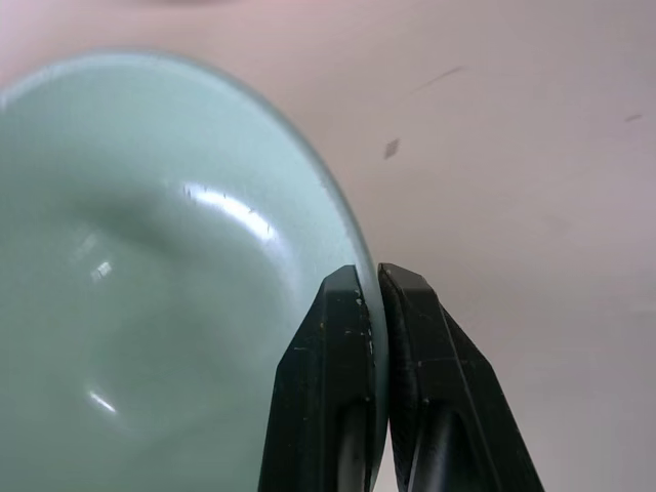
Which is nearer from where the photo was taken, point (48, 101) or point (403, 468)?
point (403, 468)

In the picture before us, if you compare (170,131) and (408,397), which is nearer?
(408,397)

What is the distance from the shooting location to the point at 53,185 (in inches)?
4.78

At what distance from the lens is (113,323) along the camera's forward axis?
13.6 centimetres

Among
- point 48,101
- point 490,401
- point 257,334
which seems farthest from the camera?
point 257,334

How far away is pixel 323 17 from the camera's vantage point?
0.164 meters

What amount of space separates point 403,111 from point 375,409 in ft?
0.389

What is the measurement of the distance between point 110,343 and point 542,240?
14.9cm

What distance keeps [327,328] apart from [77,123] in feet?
0.285

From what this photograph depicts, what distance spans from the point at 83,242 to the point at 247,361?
0.223 ft

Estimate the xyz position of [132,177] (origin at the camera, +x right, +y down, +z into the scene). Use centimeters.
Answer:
(-5.9, -2.1, 12.2)

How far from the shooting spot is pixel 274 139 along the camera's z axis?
95 millimetres

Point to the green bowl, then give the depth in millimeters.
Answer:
[154,267], 134 millimeters

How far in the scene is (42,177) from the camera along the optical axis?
118mm

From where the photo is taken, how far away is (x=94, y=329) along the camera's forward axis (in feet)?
0.446

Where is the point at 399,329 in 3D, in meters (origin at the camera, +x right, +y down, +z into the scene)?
(0.013, 0.014, 0.071)

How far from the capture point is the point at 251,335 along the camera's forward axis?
0.411 feet

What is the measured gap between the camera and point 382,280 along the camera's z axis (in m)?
0.082
